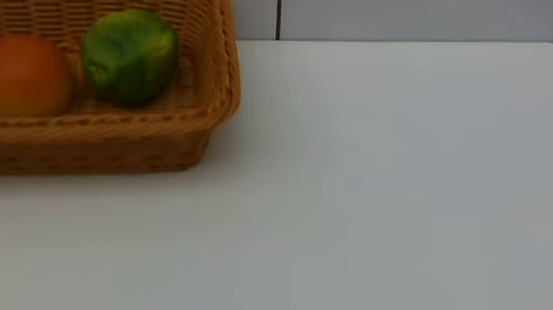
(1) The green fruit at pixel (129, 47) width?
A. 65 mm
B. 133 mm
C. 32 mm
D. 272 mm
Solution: A. 65 mm
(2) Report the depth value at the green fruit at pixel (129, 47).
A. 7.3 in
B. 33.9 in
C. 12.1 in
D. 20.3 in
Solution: D. 20.3 in
